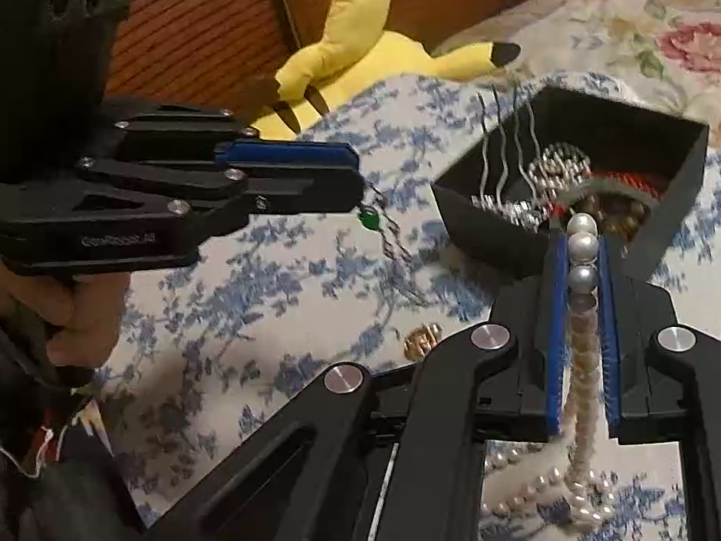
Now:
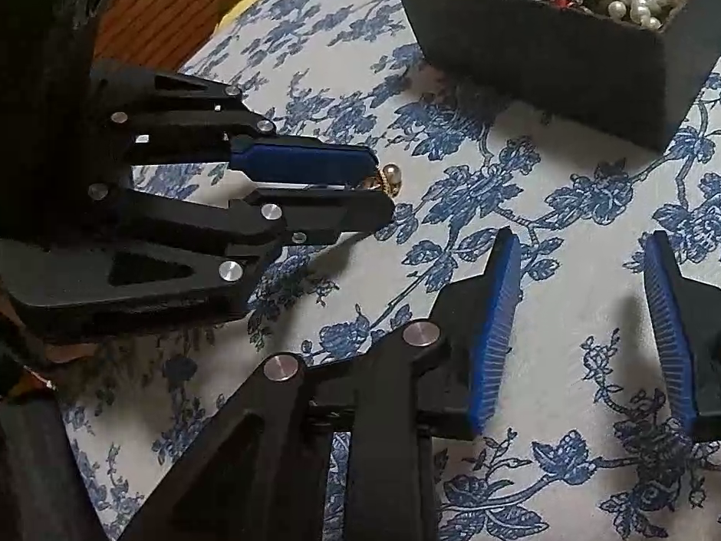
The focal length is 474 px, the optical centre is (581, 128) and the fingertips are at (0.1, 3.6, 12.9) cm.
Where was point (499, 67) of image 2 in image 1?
[509, 260]
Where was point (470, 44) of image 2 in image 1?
[488, 243]
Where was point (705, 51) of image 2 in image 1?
[657, 246]
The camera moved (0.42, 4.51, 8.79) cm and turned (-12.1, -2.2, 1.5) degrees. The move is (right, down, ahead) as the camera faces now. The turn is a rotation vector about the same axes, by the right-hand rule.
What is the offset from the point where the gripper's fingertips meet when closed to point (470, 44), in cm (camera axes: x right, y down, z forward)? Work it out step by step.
In image 1: (488, 243)
Lens distortion: too large to triangulate
Depth by eye ≈ 19.3 cm
Right of the camera = (x − centre x) × depth / focal length = (470 − 581) × 19.3 / 474 = -4.5 cm
Down from the camera = (y − centre y) × depth / focal length = (44 − 128) × 19.3 / 474 = -3.4 cm
From the fingertips = (right, down, depth) − fingertips = (-4.5, -3.4, 19.3) − (0.1, 3.6, 12.9) = (-4.6, -7.0, 6.4) cm
Between the fingers? no
